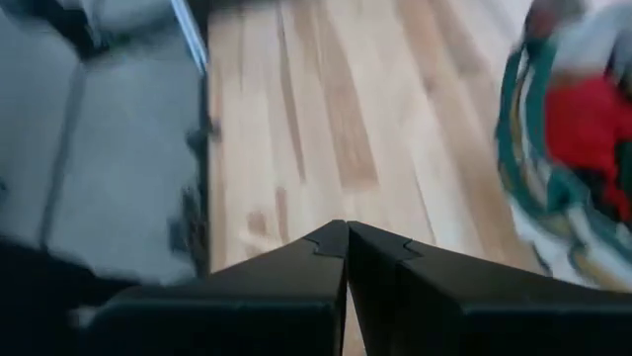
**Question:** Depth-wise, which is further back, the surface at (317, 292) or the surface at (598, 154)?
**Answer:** the surface at (598, 154)

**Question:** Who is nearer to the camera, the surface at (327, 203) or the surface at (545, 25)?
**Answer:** the surface at (545, 25)

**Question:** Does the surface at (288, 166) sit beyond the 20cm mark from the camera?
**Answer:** yes

